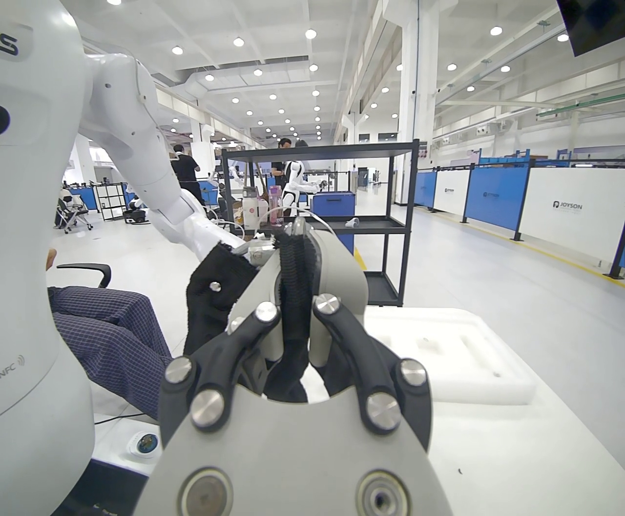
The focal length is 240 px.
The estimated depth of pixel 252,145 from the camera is 6.1 m.
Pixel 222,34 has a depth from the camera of 4.2 m.
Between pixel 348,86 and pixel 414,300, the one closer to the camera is pixel 414,300.
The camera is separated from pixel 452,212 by 4.1 m.
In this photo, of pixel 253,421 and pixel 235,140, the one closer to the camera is pixel 253,421.
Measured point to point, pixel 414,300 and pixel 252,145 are 5.9 m apart.
